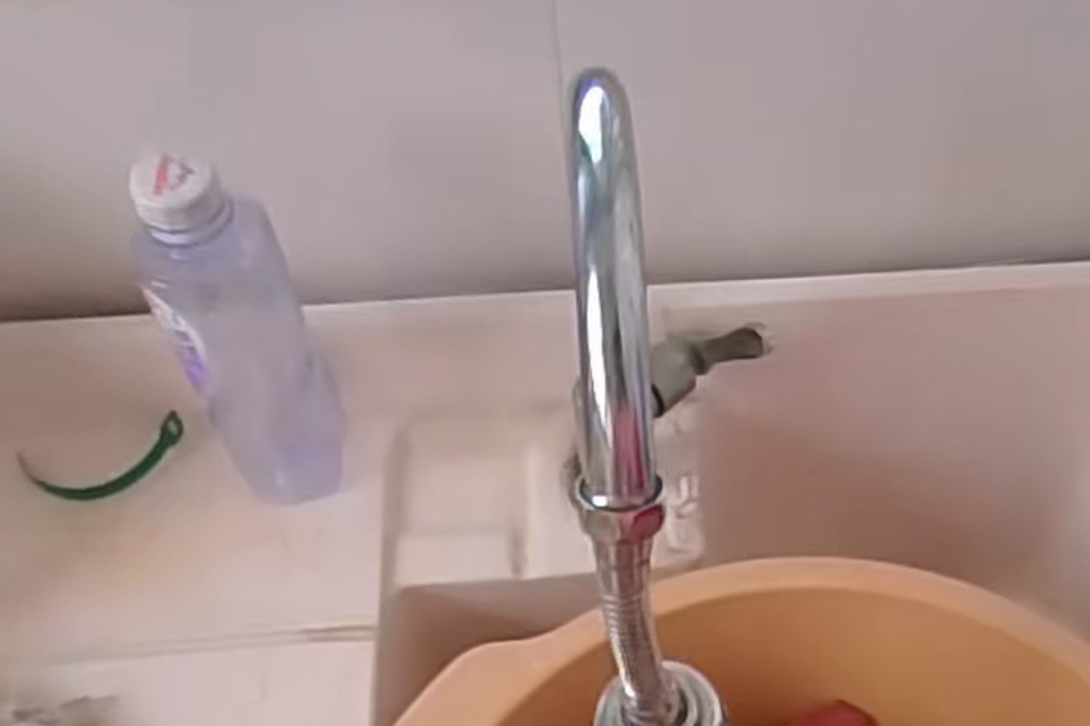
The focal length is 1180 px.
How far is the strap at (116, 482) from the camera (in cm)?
58.7
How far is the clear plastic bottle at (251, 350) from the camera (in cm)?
51.8
